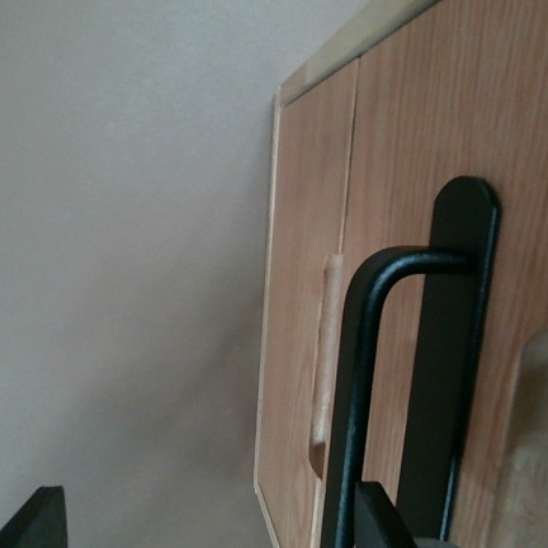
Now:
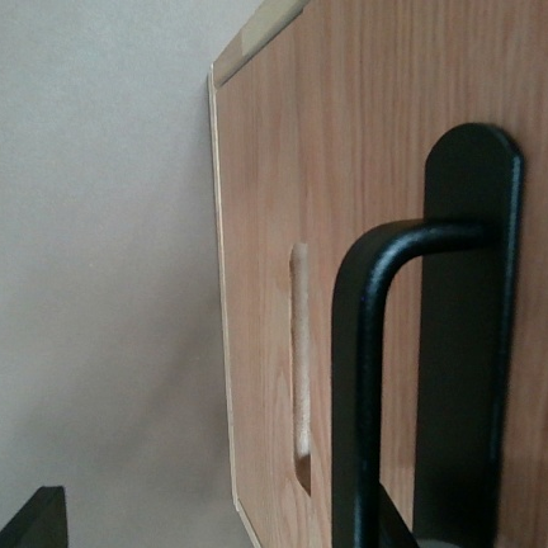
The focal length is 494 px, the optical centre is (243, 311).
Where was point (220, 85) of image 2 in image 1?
[284, 106]
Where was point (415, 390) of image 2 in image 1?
[408, 383]
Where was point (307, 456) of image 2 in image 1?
[322, 443]
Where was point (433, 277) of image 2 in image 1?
[430, 294]
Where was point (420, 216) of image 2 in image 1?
[427, 243]
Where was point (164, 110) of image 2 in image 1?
[232, 123]
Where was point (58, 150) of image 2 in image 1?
[137, 151]
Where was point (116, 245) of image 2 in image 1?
[176, 238]
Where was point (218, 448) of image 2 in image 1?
[247, 432]
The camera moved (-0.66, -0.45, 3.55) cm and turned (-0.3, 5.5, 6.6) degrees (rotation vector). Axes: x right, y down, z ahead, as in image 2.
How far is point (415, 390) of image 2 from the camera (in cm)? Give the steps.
Same point in image 1: (408, 383)
Lens distortion: small
Without the rotation = (408, 383) rotated by (0.3, -5.5, -6.6) degrees = (364, 362)
Disparity in x = 364 − 415 = -51 px
Pixels from centre = 364 − 243 = 121 px
Depth = (focal length × move right − pixels from centre × move ahead) / disparity = (494 × (-0.66) − 121 × 3.55) / (-51) = (-326.04 − 429.55) / (-51) = -755.59 / (-51) = 14.8 cm
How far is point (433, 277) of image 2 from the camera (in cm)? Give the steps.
Same point in image 1: (430, 294)
Lens distortion: small
Without the rotation = (430, 294) rotated by (0.3, -5.5, -6.6) degrees = (374, 274)
Disparity in x = 374 − 433 = -59 px
Pixels from centre = 374 − 243 = 131 px
Depth = (focal length × move right − pixels from centre × move ahead) / disparity = (494 × (-0.66) − 131 × 3.55) / (-59) = (-326.04 − 465.05) / (-59) = -791.09 / (-59) = 13.4 cm
